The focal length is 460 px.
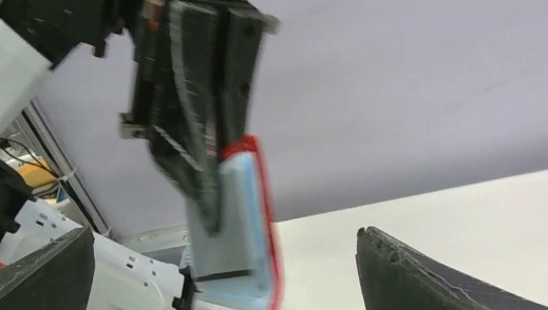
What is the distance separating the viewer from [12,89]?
0.34 meters

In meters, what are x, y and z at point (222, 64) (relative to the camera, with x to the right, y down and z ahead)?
(-0.029, -0.049, 0.253)

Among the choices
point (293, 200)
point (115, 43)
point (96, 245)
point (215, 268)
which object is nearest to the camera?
point (215, 268)

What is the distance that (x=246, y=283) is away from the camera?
21.8 cm

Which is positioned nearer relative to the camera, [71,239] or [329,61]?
[71,239]

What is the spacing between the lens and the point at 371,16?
2.164ft

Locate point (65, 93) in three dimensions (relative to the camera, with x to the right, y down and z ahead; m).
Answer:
(-0.337, -0.100, 0.714)

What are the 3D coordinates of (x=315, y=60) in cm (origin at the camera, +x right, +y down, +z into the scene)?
(5.8, -13.9, 69.3)

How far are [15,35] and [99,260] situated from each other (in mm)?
246

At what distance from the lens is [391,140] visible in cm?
76.7

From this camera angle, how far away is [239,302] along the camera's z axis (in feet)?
0.72

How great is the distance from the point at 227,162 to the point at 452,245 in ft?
1.72

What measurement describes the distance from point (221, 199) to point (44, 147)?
2.037 feet

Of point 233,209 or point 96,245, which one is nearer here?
point 233,209

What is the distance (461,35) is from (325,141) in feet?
0.81

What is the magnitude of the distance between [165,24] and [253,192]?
10.3cm

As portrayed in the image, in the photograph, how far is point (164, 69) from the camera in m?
0.25

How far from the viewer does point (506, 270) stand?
2.000ft

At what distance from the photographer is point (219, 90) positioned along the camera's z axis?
0.25m

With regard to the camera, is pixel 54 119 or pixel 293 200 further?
pixel 293 200

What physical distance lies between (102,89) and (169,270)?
346mm

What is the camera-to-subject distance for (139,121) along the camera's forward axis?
0.932 ft

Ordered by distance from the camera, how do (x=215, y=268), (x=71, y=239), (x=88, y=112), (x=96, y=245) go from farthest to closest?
(x=88, y=112) → (x=96, y=245) → (x=215, y=268) → (x=71, y=239)
